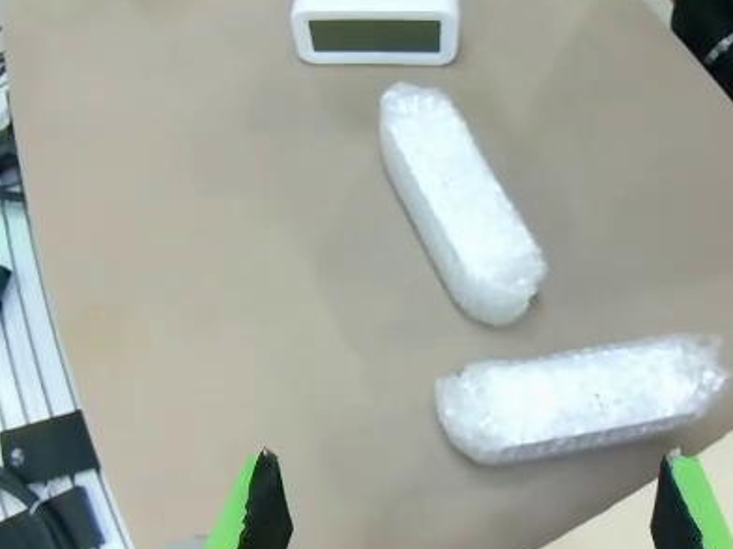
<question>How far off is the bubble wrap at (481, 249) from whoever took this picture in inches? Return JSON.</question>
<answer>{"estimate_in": 16.5}</answer>
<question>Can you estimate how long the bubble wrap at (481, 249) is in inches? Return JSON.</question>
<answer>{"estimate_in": 7.1}</answer>
